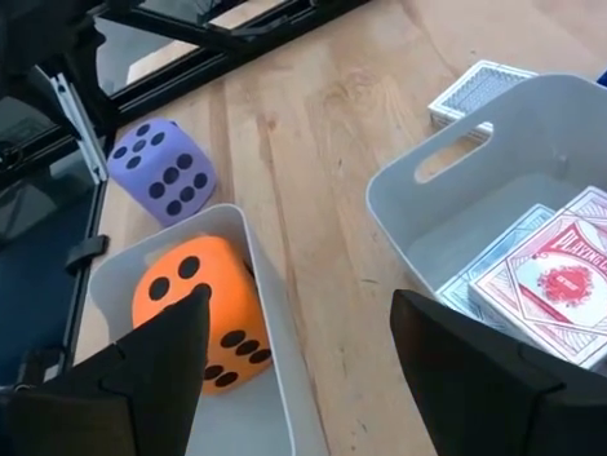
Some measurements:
If the gripper's fingertips can travel only 20 cm, is the pale grey plastic tray at (580,137) out of reach? Answer in JSON. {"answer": true}
To be placed on the orange die, does the pale grey plastic tray at (580,137) have to go down or up in the frame? Answer in JSON. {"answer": "down"}
Taking the orange die as the reference point, is the pale grey plastic tray at (580,137) to the right or to the left in the picture? Answer in JSON. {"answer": "right"}
State whether the orange die lies to the right or left of the pink card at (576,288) as seen in the image. Answer in JSON. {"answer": "left"}
For reaching the pale grey plastic tray at (580,137), does the pink card go up or down in the picture? Answer in JSON. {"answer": "up"}
